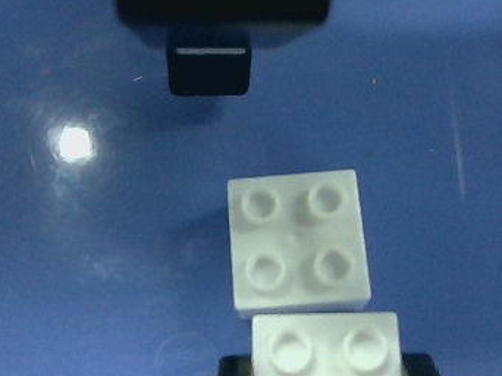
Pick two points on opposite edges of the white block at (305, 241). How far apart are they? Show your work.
Physical span ≈ 3.1 cm
Endpoints: (231, 247), (363, 238)
Span in pixels = √((363 − 231)² + (247 − 238)²) = 132 px
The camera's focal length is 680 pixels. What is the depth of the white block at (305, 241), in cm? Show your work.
Distance from the camera = focal length × physical span / span in pixels = 680 × 3.1 / 132 = 16.0 cm
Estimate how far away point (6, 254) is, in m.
0.18
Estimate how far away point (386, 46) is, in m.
0.20
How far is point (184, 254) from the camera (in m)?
0.18
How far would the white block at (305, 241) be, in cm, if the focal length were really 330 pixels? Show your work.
Distance from the camera = focal length × physical span / span in pixels = 330 × 3.1 / 132 = 7.8 cm
